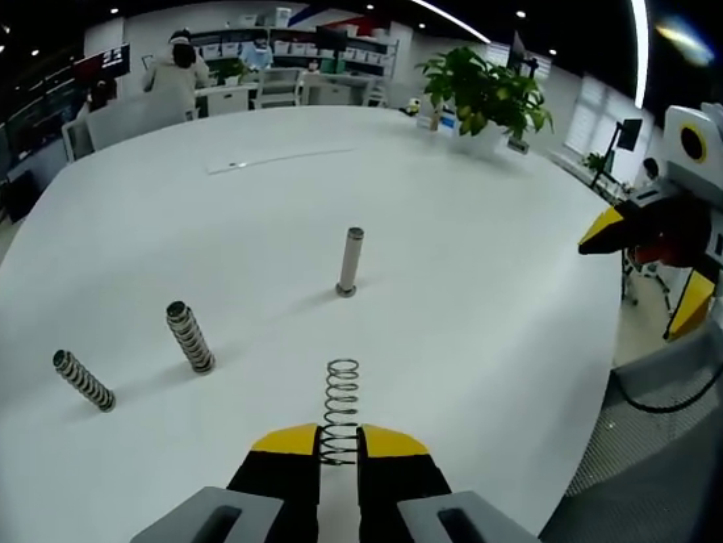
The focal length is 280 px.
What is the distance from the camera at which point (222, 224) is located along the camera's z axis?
276 mm

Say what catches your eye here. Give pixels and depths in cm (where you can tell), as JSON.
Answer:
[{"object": "person", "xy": [176, 78]}, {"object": "bare pin", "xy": [349, 262], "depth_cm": 20.4}]

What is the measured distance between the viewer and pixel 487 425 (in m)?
0.155

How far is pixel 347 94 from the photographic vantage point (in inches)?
105.59

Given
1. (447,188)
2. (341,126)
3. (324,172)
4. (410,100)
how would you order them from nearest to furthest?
(324,172)
(447,188)
(341,126)
(410,100)

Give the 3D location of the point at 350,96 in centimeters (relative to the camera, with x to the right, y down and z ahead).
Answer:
(-9.3, -200.4, 271.7)

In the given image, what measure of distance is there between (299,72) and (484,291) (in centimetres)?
306.4

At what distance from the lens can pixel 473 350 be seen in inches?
7.97

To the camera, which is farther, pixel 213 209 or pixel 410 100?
pixel 410 100

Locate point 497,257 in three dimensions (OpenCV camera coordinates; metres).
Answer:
(0.168, -0.021, 0.315)

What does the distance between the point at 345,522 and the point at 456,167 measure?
25.28 inches

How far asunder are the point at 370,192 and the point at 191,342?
309mm

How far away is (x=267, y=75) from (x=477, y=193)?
9.024 feet

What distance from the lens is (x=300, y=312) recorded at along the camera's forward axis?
20.4 cm

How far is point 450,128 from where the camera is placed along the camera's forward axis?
1118 mm

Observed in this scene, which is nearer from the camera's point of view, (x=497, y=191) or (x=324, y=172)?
(x=324, y=172)

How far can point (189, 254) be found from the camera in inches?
9.16

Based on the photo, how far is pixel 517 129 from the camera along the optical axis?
640 mm
